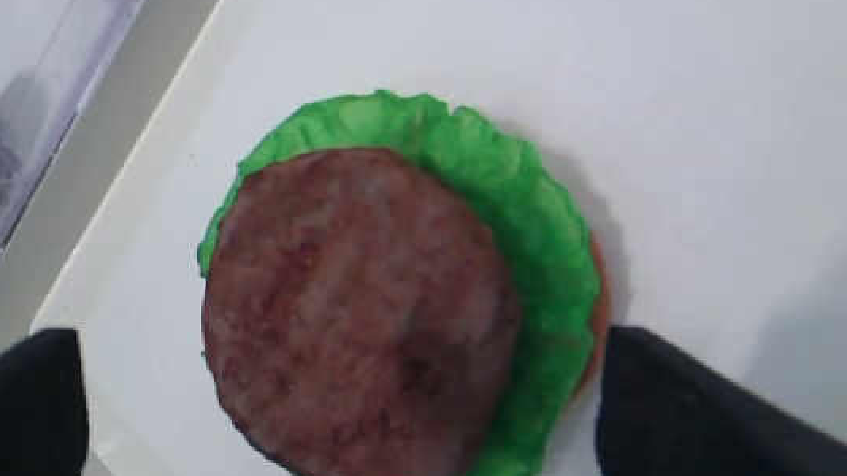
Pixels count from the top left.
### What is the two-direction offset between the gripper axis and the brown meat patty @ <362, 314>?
right 0.2 in / down 0.9 in

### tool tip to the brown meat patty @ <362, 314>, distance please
2.7 in

